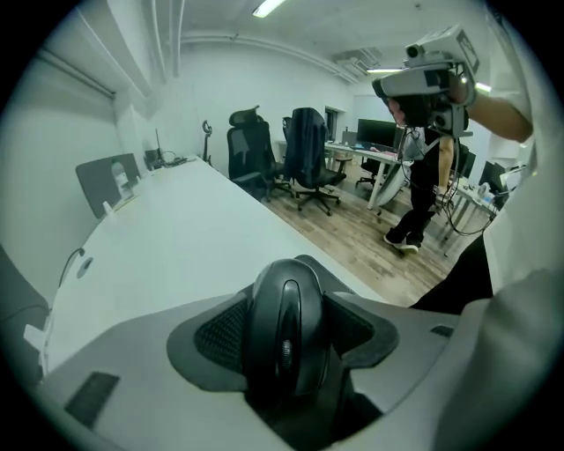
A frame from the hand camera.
Hey, which is nearer the camera, the black computer mouse @ (286, 331) or the spot at (239, 144)?
black computer mouse @ (286, 331)

The spot at (372, 145) farther than the spot at (293, 141) by in centimeters?
66.0

Determine the additional camera distance of the spot at (188, 148) over the spot at (320, 157). In centimeters, please.
64.1

In terms of distance to the camera, which is greater: the spot at (227, 267) or the spot at (234, 229)?
spot at (234, 229)

